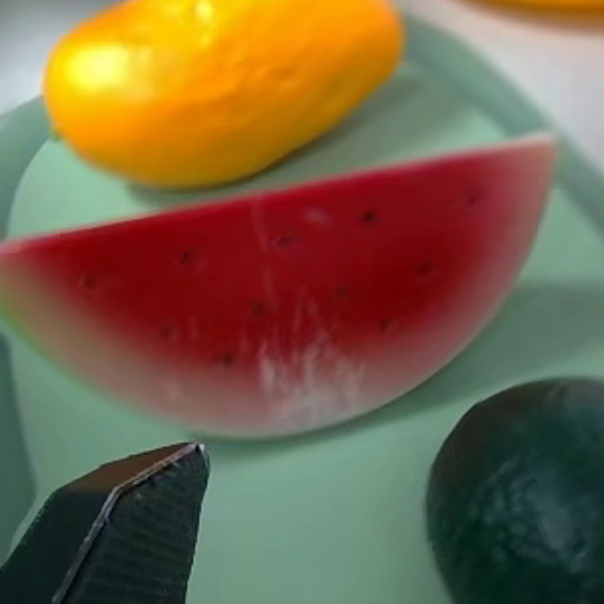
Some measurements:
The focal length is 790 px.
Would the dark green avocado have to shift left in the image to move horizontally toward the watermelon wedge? Yes
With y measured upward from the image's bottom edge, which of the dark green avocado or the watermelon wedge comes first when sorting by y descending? The watermelon wedge
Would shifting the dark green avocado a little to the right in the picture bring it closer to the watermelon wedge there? No
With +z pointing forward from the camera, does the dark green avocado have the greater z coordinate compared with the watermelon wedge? No
